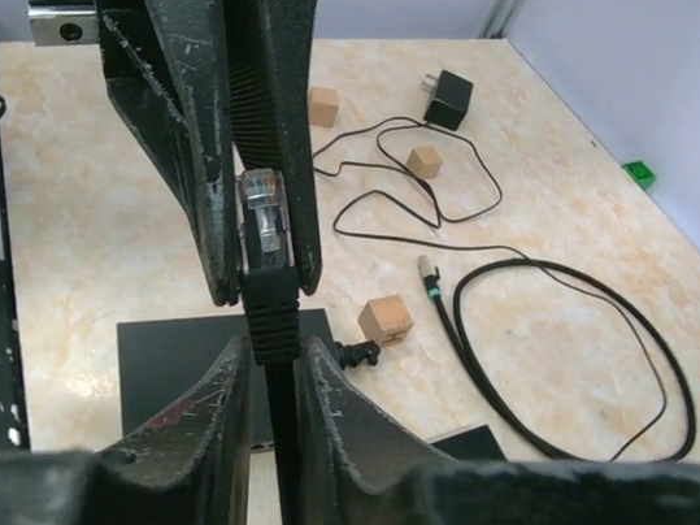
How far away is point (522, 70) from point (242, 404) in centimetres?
83.7

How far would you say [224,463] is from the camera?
0.236 ft

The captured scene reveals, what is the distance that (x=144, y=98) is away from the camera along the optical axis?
151 mm

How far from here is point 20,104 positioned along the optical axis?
20.47 inches

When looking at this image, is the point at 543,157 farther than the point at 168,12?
Yes

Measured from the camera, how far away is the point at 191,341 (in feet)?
1.30

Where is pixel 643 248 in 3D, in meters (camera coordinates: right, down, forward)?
(0.322, -0.015, 0.655)

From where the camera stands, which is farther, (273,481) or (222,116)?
(273,481)

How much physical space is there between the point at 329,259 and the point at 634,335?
305mm

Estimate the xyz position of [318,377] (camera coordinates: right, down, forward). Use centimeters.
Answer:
(-0.6, 2.3, 11.1)

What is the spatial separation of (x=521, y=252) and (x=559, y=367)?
0.13m

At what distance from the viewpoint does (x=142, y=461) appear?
0.07m

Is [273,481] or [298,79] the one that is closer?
[298,79]

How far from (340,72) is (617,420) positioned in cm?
48.8

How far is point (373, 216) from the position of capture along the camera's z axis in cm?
56.5

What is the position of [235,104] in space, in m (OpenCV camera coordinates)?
(-0.026, -0.035, 0.124)

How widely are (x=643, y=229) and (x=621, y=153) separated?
145 millimetres

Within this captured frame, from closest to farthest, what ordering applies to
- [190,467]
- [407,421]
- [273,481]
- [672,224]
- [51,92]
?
[190,467] → [273,481] → [407,421] → [51,92] → [672,224]

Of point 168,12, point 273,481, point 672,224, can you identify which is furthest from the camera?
point 672,224

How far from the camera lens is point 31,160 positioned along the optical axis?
483 millimetres

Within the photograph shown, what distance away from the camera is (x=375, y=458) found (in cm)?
7.4

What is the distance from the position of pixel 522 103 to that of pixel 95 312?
0.62 metres

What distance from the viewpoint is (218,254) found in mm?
120
